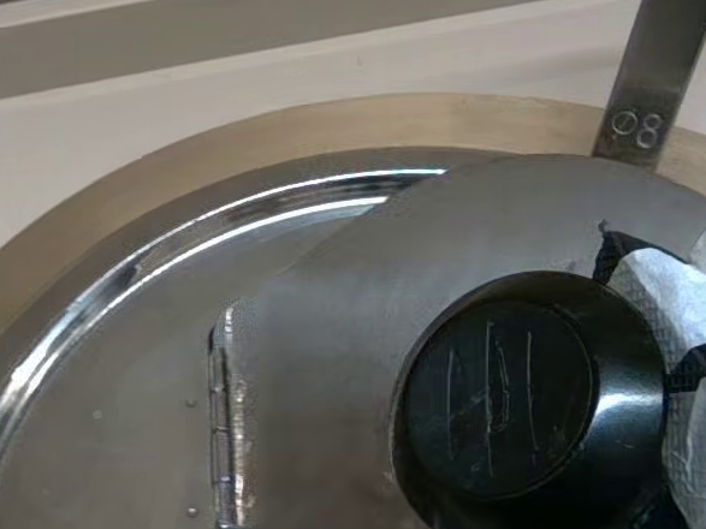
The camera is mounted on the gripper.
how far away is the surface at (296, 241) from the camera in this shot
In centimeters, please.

22.1 cm.

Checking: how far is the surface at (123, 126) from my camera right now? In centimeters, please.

26.6 cm.

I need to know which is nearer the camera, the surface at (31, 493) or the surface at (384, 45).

The surface at (31, 493).

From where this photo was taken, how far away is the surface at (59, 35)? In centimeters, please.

26.8 cm.

